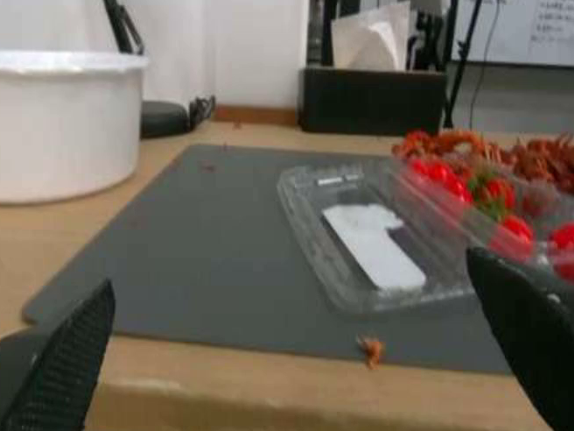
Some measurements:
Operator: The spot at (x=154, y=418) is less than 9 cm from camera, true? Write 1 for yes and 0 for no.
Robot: 0
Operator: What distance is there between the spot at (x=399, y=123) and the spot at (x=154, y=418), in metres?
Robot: 0.621 m or so.
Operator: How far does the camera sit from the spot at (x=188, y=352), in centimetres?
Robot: 21.0 cm, roughly.
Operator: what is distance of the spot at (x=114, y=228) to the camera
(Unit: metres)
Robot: The camera is 0.336 m from the spot at (x=114, y=228).
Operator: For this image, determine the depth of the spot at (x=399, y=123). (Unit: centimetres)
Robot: Maybe 72.8 cm.
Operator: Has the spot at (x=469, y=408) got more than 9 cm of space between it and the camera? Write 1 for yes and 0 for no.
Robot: 1
